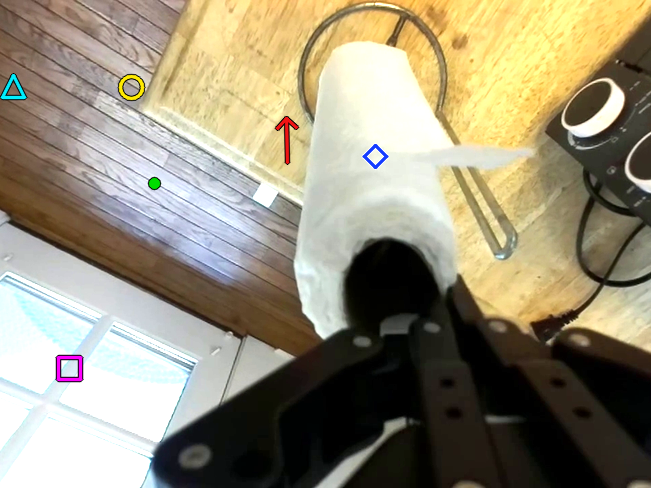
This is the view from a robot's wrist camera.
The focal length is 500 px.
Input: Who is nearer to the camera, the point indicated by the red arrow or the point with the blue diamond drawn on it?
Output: the point with the blue diamond drawn on it
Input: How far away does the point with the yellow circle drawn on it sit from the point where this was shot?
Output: 4.5 ft
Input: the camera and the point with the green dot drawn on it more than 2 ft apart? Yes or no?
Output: yes
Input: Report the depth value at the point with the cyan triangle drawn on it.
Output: 4.6 ft
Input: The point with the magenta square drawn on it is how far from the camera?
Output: 4.6 ft
